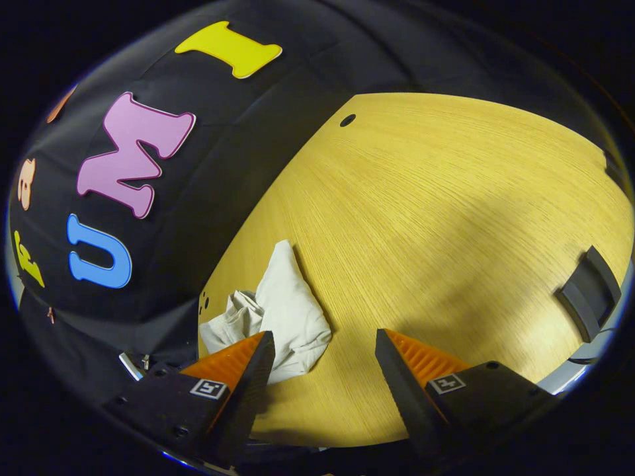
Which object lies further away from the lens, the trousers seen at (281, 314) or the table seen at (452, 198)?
trousers
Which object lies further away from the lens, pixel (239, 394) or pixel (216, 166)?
pixel (216, 166)
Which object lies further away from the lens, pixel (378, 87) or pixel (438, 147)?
pixel (378, 87)
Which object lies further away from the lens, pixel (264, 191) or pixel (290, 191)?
pixel (264, 191)
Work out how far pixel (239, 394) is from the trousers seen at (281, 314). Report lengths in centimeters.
21.5
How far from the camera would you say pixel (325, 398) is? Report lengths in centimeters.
19.6
